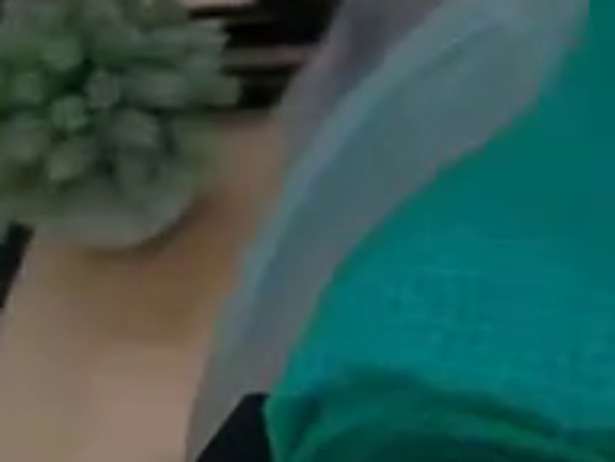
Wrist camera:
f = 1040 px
Q: So how far away from us is the spot at pixel (x=43, y=72) in this picture in inches?
A: 20.0
Q: Tell me how far into the scene the spot at pixel (x=539, y=194) sits, measured from the camera. Answer in inches.
A: 3.7
Q: Distance from camera to the spot at pixel (x=24, y=367) minus distance to the spot at pixel (x=603, y=97): what is it in inches?
A: 18.3
Q: So is the spot at pixel (x=84, y=126) further from the camera than 10 inches, would you say? True or false?
A: True
Q: How far are the spot at pixel (x=539, y=194) and the spot at pixel (x=24, y=367) from each other in inches?
A: 20.0
Q: Which object lies further away from the lens, the spot at pixel (x=100, y=52) or the spot at pixel (x=254, y=17)?
A: spot at pixel (x=254, y=17)
